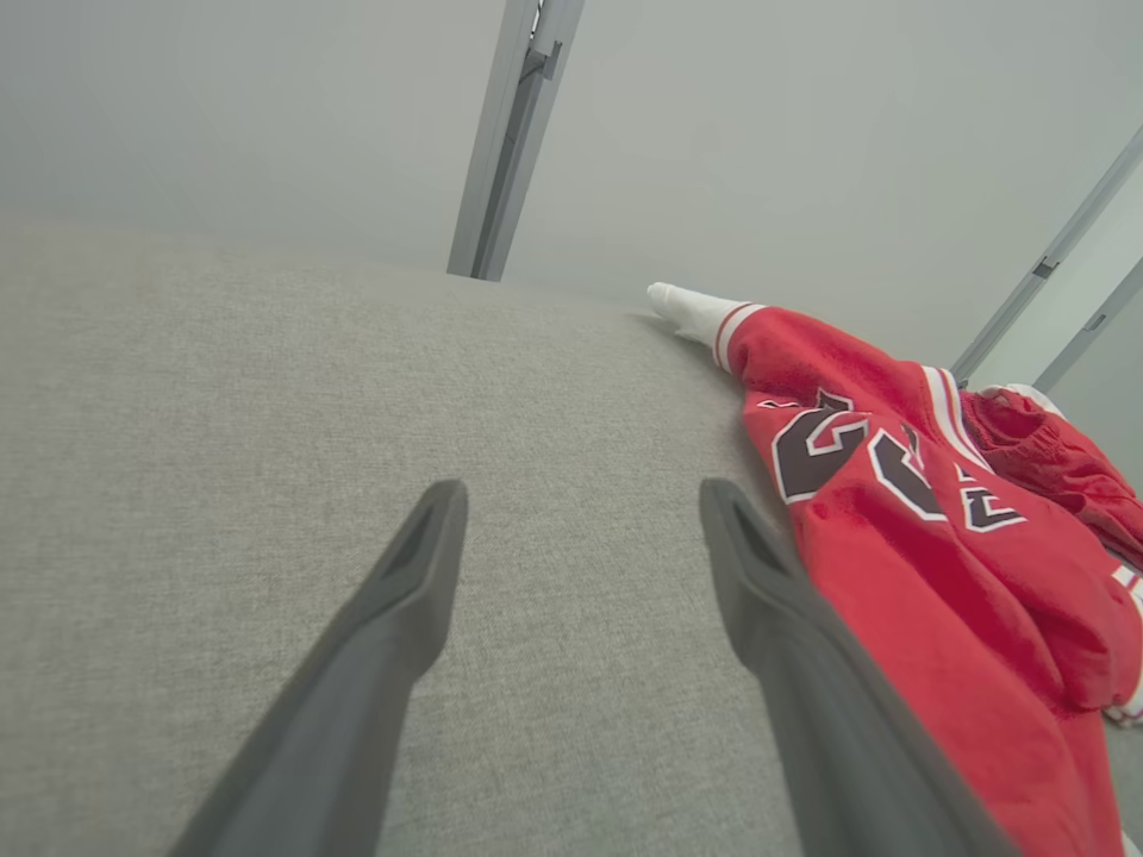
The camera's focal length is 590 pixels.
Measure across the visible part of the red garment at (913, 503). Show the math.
True span ~ 25.5 cm
Endpoints: (761, 307), (1105, 751)
Apparent span = sqrt((1105 - 761)**2 + (751 - 307)**2) = 562 px
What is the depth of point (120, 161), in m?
0.49
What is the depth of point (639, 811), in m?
0.15
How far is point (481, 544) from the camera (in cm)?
19.1
